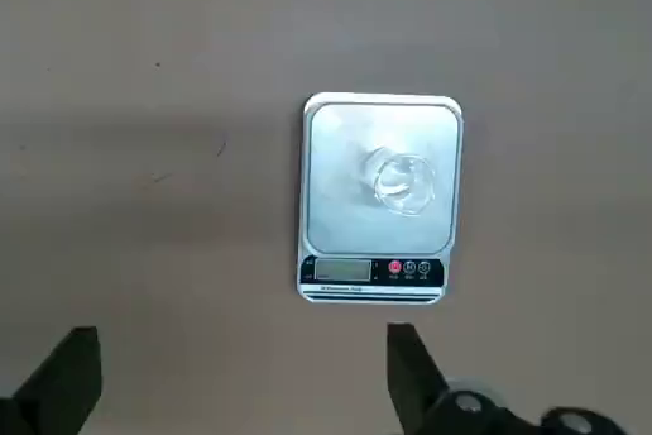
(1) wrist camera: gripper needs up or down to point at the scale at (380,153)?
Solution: up
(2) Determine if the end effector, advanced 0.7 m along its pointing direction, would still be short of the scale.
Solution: no
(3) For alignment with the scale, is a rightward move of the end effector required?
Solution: yes
